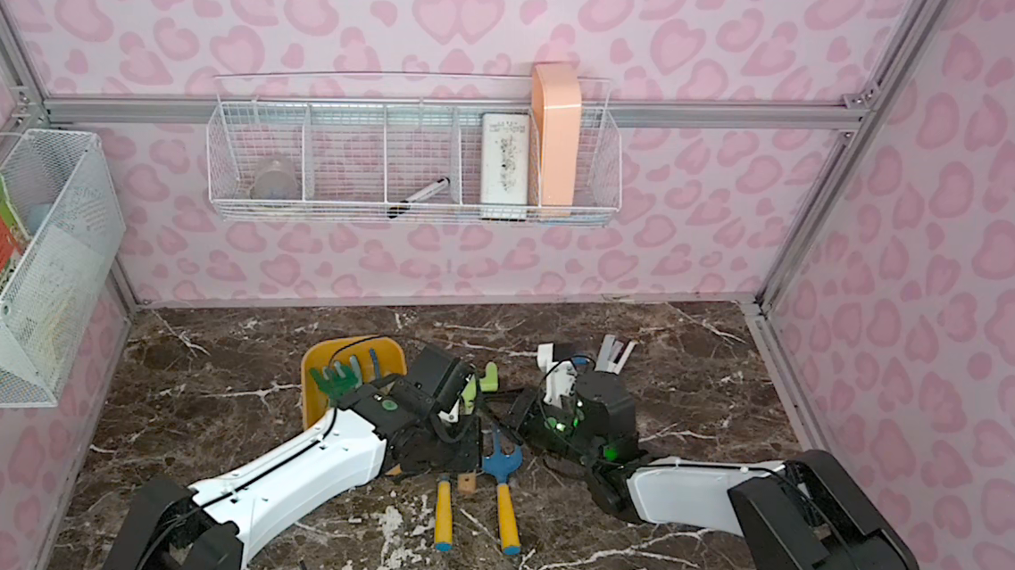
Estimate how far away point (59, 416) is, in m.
1.06
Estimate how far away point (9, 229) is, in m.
0.82
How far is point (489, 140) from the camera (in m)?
0.94
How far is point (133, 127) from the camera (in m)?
1.01
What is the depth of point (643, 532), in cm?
94.2
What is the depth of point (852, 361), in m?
1.06
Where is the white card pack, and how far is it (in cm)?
(503, 138), 93.8 cm
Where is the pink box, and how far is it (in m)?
(555, 86), 0.838 m
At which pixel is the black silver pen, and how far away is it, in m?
(395, 210), 0.926 m
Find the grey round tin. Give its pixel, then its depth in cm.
(272, 183), 98.7 cm
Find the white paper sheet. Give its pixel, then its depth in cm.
(58, 270), 88.6 cm
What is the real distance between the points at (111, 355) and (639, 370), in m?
0.94
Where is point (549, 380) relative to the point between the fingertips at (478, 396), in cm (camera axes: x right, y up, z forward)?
8.7, 2.4, -5.7
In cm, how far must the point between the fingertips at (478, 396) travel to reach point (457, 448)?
15.3
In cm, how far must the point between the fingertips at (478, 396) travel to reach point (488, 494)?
16.2
